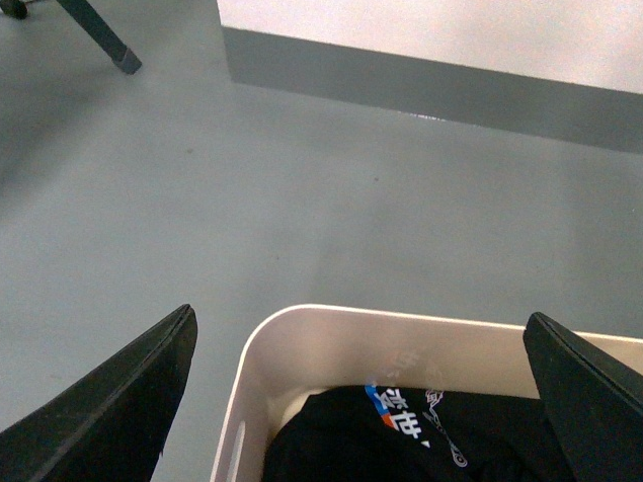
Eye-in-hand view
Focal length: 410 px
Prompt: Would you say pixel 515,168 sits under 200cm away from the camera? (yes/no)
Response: Yes.

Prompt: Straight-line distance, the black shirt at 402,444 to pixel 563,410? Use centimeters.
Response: 39.7cm.

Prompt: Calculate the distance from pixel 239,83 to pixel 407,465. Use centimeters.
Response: 81.7cm.

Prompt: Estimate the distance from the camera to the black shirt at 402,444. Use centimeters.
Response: 43.6cm.

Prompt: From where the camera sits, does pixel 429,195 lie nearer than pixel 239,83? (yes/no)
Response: Yes.

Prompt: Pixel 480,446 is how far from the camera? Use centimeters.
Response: 42.4cm.

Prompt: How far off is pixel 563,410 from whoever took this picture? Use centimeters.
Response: 8.6cm.

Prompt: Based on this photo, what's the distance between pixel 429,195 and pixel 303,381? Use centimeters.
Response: 41.3cm.

